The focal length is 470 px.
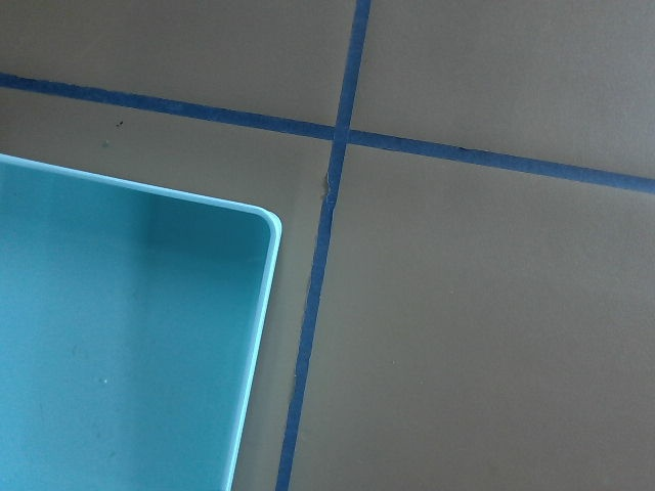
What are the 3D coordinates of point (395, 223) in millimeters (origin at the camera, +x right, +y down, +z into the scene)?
(49, -15, 351)

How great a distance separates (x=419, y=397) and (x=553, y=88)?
24.8cm

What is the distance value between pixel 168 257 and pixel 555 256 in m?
0.29

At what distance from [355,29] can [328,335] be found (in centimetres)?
22.5

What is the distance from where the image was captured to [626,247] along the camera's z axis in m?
0.35

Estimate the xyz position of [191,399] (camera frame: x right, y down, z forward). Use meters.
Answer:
(-0.105, 0.120, 0.365)

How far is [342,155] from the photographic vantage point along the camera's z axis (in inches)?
13.63

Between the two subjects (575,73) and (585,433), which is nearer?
(575,73)

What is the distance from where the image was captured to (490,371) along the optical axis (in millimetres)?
361

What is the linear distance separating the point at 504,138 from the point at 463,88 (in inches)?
1.84

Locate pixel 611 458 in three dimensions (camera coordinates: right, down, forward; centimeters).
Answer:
(22.0, 16.7, 36.7)

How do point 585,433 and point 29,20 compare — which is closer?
point 29,20

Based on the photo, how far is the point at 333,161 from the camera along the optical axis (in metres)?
0.35

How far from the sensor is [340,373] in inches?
14.31

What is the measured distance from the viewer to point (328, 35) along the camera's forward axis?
337 millimetres

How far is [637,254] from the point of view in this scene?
13.77 inches

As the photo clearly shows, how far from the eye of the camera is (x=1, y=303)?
35.9 cm

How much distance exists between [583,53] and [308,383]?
12.36 inches

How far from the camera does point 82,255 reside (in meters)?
0.35

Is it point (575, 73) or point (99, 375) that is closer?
point (575, 73)

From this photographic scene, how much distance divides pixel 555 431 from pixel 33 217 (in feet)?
1.41
